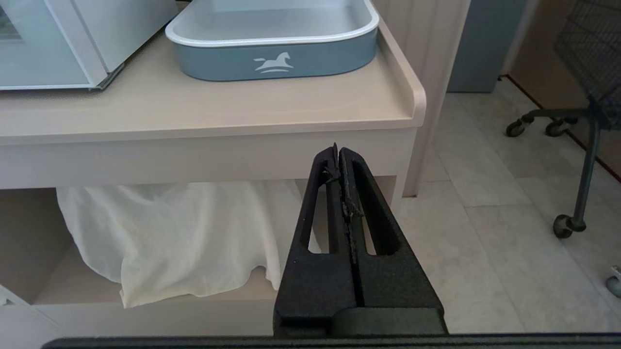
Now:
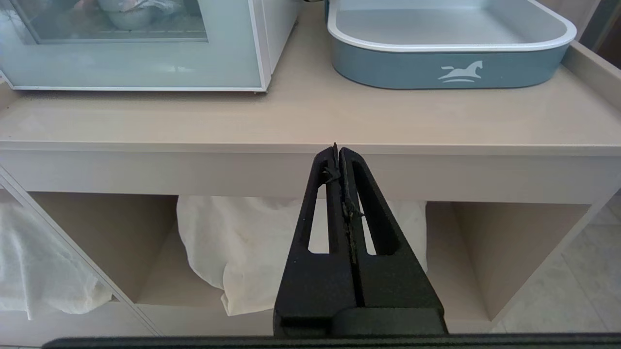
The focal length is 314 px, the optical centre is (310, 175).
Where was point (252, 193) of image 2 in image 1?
[90, 181]
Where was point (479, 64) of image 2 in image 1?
[286, 55]
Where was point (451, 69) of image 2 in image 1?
[263, 60]
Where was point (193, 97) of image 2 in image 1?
[31, 95]
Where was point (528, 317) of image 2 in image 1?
[442, 294]
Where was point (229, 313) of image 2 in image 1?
[125, 306]
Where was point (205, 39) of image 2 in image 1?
[21, 41]
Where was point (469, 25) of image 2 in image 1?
[325, 21]
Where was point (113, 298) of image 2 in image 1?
[8, 302]
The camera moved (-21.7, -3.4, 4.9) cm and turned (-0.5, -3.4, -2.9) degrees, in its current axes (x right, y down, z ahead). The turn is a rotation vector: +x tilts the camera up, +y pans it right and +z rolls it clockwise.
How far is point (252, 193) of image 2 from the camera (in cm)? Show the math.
Match in image 1: (90, 181)
Lens distortion: small
Without the rotation = (90, 181) rotated by (0.5, 3.4, 2.9) degrees = (117, 168)
Disparity in x = 117 - 252 = -135 px
Pixels from centre = 117 - 310 = -193 px
Depth = (focal length * move right - pixels from centre * move ahead) / disparity = (314 * (-21.7) - (-193) * 4.9) / (-135) = (-6813.8 - (-945.7)) / (-135) = -5868.1 / (-135) = 43.5 cm
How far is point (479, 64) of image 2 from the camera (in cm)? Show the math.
Match in image 1: (286, 55)
Lens distortion: small
Without the rotation = (286, 55) rotated by (0.5, 3.4, 2.9) degrees = (311, 52)
Disparity in x = 311 - 479 = -168 px
Pixels from centre = 311 - 310 = 1 px
Depth = (focal length * move right - pixels from centre * move ahead) / disparity = (314 * (-21.7) - 1 * 4.9) / (-168) = (-6813.8 - 4.9) / (-168) = -6818.7 / (-168) = 40.6 cm
